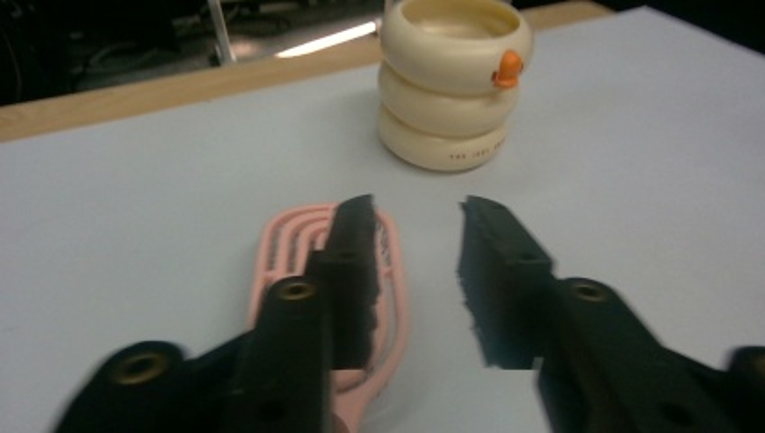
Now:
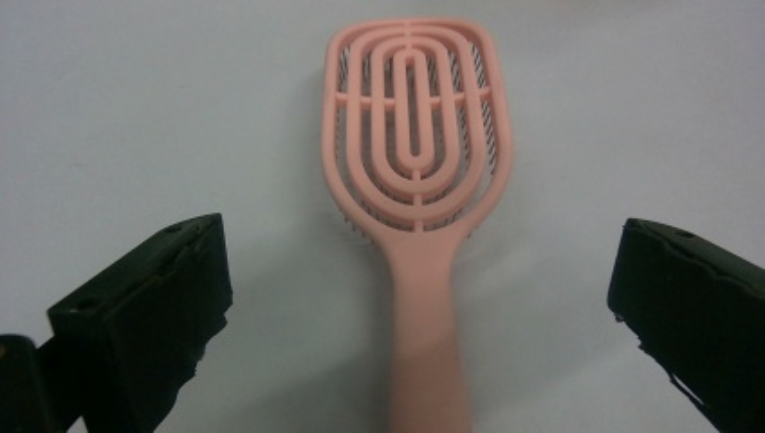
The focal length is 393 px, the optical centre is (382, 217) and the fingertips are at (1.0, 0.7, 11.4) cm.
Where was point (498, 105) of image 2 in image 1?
[398, 280]
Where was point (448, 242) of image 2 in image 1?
[355, 404]
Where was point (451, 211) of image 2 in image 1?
[361, 374]
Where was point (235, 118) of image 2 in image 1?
[177, 281]
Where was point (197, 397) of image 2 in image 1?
out of view
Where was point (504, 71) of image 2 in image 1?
[403, 250]
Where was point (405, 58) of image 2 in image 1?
[325, 239]
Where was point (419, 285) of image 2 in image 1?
out of view
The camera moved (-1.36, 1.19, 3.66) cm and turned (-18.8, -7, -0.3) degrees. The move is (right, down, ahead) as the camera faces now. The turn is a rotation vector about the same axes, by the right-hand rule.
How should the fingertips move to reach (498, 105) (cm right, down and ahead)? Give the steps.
In image 1: (398, 280)
Lens distortion: small
Without the rotation = (398, 280) rotated by (18.8, 7, 0.3) degrees = (447, 150)
Parallax in x = 447 - 498 = -51 px
Pixels from centre = 447 - 382 = 65 px
Depth = (focal length × move right - pixels from centre × move ahead) / parallax = (393 × (-1.36) - 65 × 3.66) / (-51) = (-534.48 - 237.9) / (-51) = -772.38 / (-51) = 15.1 cm
Right of the camera = (x - centre x) × depth / focal length = (498 - 382) × 15.1 / 393 = 4.5 cm
Down from the camera = (y - centre y) × depth / focal length = (105 - 217) × 15.1 / 393 = -4.3 cm
Offset = (right, down, depth) - fingertips = (4.5, -4.3, 15.1) - (1.0, 0.7, 11.4) = (3.5, -5.0, 3.7) cm
Between the fingers? no
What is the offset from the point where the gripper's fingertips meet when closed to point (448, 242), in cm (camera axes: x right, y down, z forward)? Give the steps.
In image 1: (355, 404)
Lens distortion: small
Without the rotation = (355, 404) rotated by (18.8, 7, 0.3) degrees = (403, 263)
Parallax in x = 403 - 448 = -45 px
Pixels from centre = 403 - 382 = 21 px
Depth = (focal length × move right - pixels from centre × move ahead) / parallax = (393 × (-1.36) - 21 × 3.66) / (-45) = (-534.48 - 76.86) / (-45) = -611.34 / (-45) = 13.6 cm
Right of the camera = (x - centre x) × depth / focal length = (448 - 382) × 13.6 / 393 = 2.3 cm
Down from the camera = (y - centre y) × depth / focal length = (242 - 217) × 13.6 / 393 = 0.9 cm
Offset = (right, down, depth) - fingertips = (2.3, 0.9, 13.6) - (1.0, 0.7, 11.4) = (1.3, 0.2, 2.2) cm
Between the fingers? no
